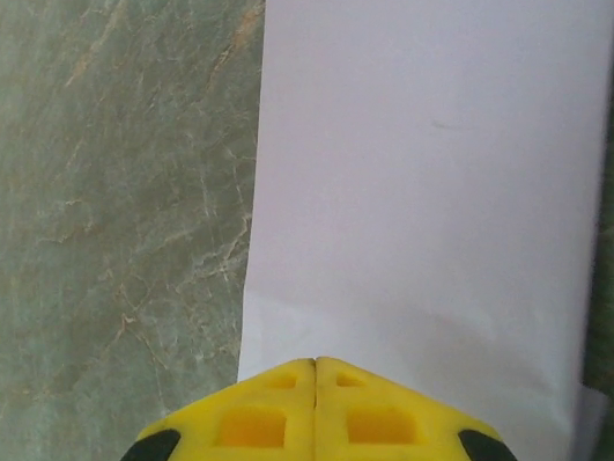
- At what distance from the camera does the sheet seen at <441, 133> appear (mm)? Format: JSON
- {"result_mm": 110}
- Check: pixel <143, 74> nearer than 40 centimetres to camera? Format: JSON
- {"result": true}
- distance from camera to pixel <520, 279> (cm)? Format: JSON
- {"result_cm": 9.6}
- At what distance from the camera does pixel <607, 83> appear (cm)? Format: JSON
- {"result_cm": 8.6}
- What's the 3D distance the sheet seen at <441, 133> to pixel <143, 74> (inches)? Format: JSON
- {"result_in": 6.6}
